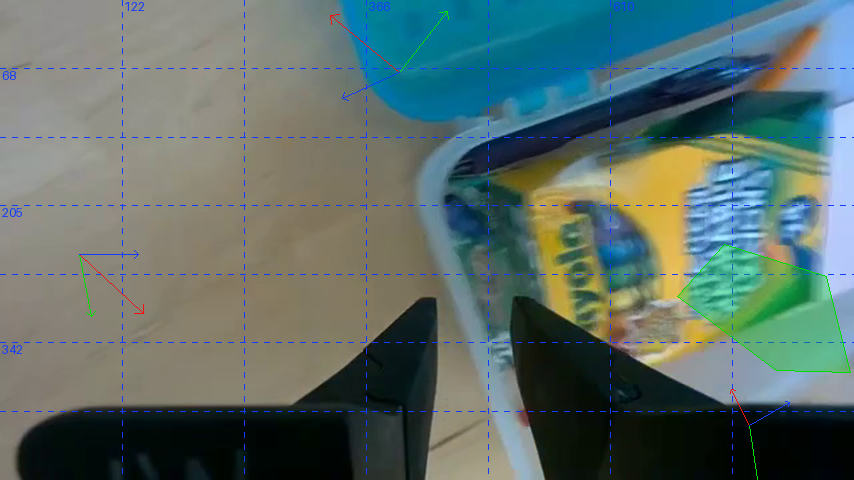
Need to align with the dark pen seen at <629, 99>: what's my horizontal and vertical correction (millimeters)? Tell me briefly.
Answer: Just 56 mm to the right and 52 mm up.
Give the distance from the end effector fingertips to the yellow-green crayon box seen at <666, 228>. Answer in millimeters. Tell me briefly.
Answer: 61 mm from the fingertips.
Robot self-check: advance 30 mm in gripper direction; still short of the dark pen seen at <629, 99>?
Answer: Yes.
